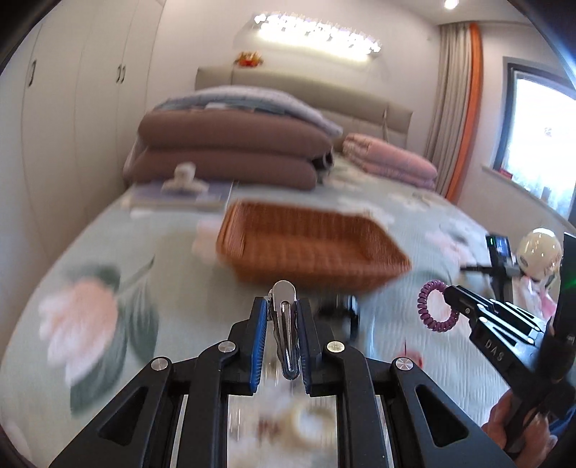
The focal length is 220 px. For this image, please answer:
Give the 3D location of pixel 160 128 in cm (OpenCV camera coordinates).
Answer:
(-36.9, -35.3, 52.2)

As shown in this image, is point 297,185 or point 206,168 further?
point 297,185

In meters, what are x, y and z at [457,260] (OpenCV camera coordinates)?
(0.495, 0.042, 0.492)

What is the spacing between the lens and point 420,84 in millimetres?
1499

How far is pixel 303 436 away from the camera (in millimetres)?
150

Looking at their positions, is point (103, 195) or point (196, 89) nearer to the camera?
point (103, 195)

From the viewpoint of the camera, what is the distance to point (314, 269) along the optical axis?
266 mm

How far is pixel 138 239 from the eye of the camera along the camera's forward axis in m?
0.358

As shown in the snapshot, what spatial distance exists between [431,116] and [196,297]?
104.21 inches

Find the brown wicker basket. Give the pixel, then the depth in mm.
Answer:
(310, 248), 395 mm

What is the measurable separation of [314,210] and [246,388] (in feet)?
1.271

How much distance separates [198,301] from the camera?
0.272 m

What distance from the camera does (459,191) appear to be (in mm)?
1602

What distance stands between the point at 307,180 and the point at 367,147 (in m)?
0.789

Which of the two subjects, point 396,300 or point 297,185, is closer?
point 396,300

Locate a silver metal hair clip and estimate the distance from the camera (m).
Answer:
(284, 324), 0.118 m

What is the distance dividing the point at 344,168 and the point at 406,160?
44.2 centimetres

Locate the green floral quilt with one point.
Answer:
(90, 306)

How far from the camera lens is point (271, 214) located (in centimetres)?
41.5

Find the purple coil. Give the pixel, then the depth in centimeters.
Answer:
(437,306), 32.2 centimeters

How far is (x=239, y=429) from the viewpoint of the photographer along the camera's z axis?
14.8 cm
